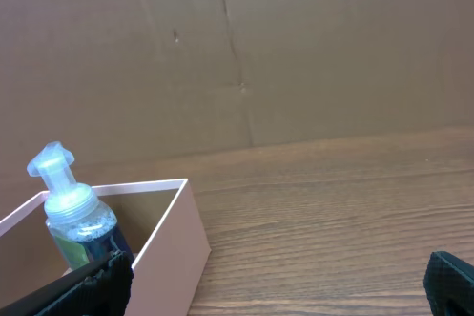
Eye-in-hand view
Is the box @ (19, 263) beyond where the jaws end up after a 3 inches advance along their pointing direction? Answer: yep
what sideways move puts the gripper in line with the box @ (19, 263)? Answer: Should be 0.271 metres to the left.
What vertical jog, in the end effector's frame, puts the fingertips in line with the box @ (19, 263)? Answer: It's 0.167 metres down.
